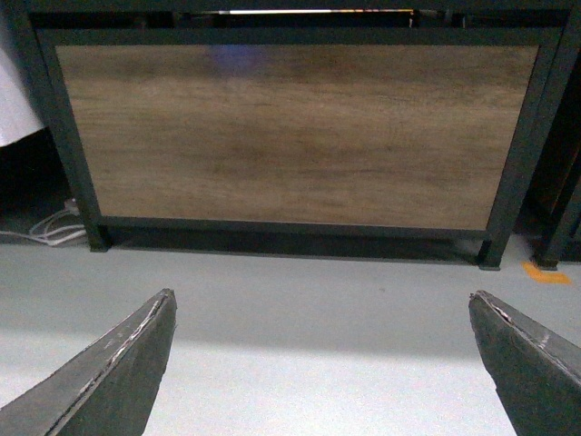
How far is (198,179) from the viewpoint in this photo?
2.834ft

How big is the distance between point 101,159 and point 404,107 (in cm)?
70.4

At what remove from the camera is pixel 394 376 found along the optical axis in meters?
0.676

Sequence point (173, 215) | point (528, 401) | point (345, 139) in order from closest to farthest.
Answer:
point (528, 401) < point (345, 139) < point (173, 215)

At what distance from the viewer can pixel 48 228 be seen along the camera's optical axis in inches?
44.10

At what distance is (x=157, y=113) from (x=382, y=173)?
51.8 cm

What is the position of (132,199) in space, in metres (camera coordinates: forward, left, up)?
(0.910, 0.400, 0.059)

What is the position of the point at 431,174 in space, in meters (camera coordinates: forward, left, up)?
(0.818, -0.319, 0.109)

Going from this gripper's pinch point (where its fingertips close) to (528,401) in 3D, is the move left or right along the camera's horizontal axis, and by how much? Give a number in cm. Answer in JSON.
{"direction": "right", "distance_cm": 4.4}

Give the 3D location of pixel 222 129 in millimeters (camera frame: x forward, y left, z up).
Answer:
(795, 150, 205)

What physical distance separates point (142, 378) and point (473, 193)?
0.887m

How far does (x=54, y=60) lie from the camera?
0.750 metres

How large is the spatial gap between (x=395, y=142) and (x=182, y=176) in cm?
49.5

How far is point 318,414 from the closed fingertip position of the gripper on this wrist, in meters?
0.592

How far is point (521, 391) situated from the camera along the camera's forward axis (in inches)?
3.17

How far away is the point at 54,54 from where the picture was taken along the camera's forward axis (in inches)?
29.34

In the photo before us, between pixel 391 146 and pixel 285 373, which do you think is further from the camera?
pixel 391 146

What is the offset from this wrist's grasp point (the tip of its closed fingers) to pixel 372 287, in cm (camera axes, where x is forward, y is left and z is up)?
(78.3, -19.1, -13.6)

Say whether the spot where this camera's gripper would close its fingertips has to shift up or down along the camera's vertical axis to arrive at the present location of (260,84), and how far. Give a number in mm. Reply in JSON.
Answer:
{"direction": "up", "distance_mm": 308}

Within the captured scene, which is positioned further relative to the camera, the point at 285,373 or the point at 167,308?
the point at 285,373

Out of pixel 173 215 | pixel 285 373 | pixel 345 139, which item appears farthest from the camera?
pixel 173 215

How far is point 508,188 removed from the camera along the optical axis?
824mm

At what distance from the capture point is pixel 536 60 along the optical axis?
69.3cm

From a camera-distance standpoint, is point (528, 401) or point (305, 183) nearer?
point (528, 401)

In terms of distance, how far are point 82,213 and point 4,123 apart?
27.0 cm

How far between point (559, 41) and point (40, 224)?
1.425 meters

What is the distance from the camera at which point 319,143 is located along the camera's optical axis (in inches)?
31.34
